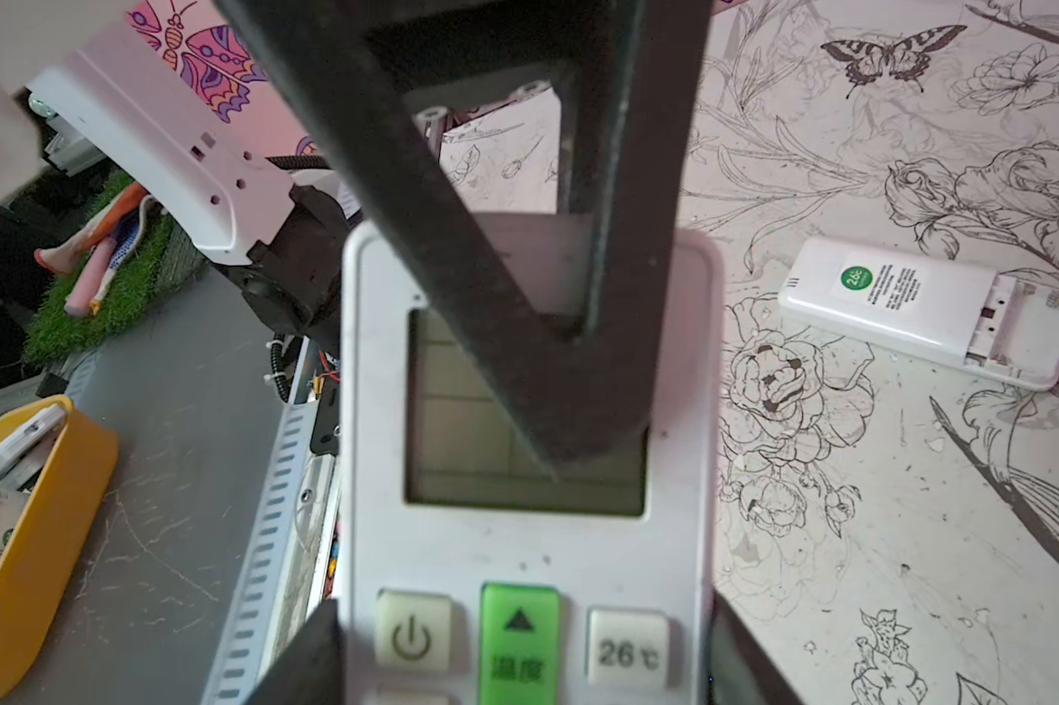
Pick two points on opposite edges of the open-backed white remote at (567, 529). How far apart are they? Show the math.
Actual size ≈ 5.3 cm
Opposite edges: (344, 525), (711, 532)
Apparent size = √((711 - 344)² + (532 - 525)²) = 367 px
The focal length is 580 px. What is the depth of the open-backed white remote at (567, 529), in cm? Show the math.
Depth = focal length · actual size / apparent size = 580 · 5.3 / 367 = 8.4 cm
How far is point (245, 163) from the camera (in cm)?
36.4
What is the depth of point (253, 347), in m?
0.585
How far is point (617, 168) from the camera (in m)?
0.071
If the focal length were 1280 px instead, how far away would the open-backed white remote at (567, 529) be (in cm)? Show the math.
Depth = focal length · actual size / apparent size = 1280 · 5.3 / 367 = 18.5 cm
